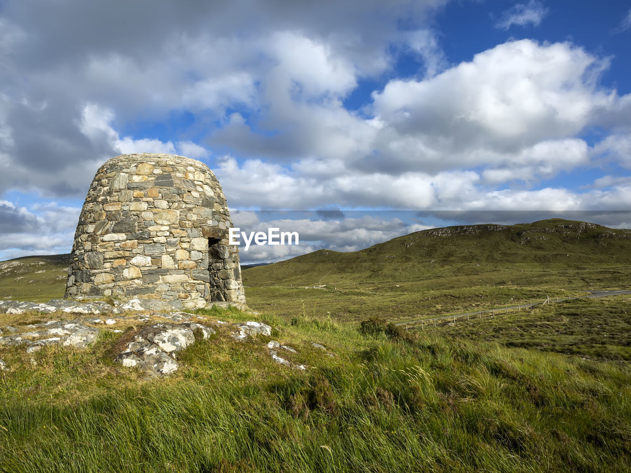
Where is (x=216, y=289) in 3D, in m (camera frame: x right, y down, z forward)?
(-4.06, 2.18, 13.86)

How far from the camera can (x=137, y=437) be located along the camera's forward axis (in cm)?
306

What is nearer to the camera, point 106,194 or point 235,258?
point 106,194

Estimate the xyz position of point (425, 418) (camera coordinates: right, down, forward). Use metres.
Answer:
(1.05, 1.74, 3.21)

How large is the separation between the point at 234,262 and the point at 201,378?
8710mm

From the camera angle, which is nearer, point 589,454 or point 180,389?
point 589,454

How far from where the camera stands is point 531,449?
108 inches

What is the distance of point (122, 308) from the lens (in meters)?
9.19

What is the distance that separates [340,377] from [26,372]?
200 inches

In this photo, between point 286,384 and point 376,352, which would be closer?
point 286,384

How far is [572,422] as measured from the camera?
3.28 m

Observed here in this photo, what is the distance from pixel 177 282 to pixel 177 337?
5.53 metres

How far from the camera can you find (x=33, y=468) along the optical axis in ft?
8.77

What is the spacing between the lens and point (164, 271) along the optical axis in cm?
1165

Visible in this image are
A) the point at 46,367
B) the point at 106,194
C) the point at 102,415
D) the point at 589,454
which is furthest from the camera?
the point at 106,194

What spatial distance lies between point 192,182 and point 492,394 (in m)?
11.9

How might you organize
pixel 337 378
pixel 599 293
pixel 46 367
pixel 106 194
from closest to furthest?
pixel 337 378 < pixel 46 367 < pixel 106 194 < pixel 599 293

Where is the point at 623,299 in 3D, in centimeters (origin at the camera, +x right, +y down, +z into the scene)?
(3949, 810, 4286)

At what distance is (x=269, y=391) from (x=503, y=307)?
5176cm

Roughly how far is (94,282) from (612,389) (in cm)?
1321

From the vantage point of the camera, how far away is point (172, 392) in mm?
4041

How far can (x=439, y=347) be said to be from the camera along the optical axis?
24.5 feet

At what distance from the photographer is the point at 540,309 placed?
39.4 m
